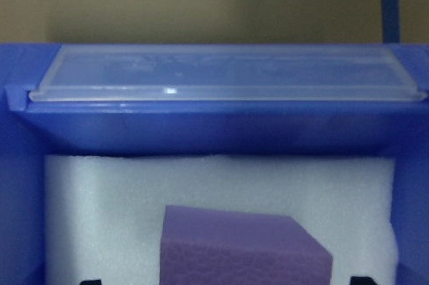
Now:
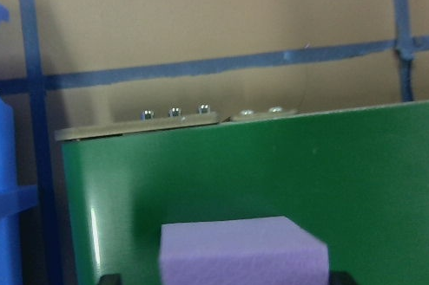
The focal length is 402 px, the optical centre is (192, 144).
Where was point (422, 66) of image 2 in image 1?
out of view
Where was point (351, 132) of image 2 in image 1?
out of view
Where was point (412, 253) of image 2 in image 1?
out of view
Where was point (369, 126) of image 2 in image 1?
out of view
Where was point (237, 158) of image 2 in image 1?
out of view
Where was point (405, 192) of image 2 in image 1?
out of view
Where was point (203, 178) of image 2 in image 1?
out of view
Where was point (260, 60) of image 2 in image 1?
out of view
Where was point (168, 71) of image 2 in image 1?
out of view
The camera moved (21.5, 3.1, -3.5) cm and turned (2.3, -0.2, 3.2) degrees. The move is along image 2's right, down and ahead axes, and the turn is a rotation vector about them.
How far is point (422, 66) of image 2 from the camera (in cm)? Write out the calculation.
Same point in image 1: out of view, so can't triangulate
Estimated depth ≈ 26.3 cm
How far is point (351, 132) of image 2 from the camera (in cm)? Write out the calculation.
Same point in image 1: out of view, so can't triangulate
Estimated depth ≈ 19.5 cm
